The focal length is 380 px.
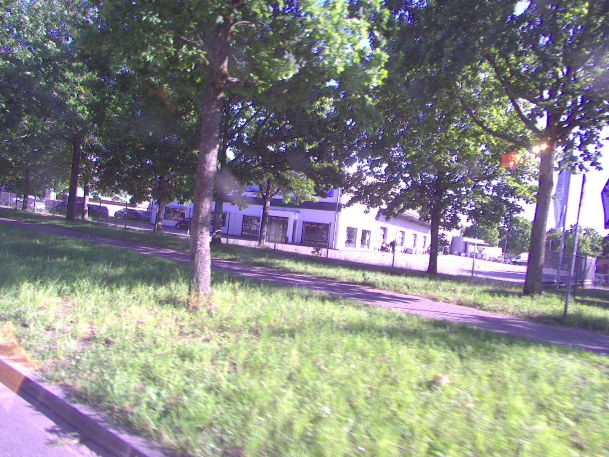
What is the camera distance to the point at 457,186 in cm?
1481

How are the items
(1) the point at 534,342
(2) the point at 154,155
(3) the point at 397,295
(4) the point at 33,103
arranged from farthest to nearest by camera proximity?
(2) the point at 154,155
(4) the point at 33,103
(3) the point at 397,295
(1) the point at 534,342

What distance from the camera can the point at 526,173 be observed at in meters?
14.2

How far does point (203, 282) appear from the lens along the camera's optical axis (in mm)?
5603

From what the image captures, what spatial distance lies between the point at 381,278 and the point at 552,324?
5118 millimetres

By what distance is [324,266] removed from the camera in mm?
14834

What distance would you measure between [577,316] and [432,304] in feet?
9.59

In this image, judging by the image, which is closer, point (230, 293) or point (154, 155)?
point (230, 293)

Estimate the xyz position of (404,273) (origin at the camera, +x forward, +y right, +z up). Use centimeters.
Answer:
(1496, 403, -175)

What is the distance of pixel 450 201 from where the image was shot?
15.9 metres

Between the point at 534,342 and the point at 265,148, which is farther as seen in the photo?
the point at 265,148

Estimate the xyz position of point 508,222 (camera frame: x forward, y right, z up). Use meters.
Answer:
(15.02, 8.32, 0.23)

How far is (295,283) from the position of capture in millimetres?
9510

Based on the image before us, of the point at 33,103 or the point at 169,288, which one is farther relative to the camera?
the point at 33,103

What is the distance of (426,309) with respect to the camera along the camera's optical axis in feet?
25.2

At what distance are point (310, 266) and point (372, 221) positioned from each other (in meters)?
30.3

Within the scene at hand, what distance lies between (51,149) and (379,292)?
85.4 ft

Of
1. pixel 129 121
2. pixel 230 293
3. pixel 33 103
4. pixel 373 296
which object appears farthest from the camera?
pixel 129 121

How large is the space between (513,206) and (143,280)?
1378cm

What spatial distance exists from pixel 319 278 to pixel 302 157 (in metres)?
5.86

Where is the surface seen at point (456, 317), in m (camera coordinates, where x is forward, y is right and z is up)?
(7.23, 2.99, -1.69)

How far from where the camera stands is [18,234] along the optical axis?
13.0m

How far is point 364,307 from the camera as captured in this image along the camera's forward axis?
22.6ft
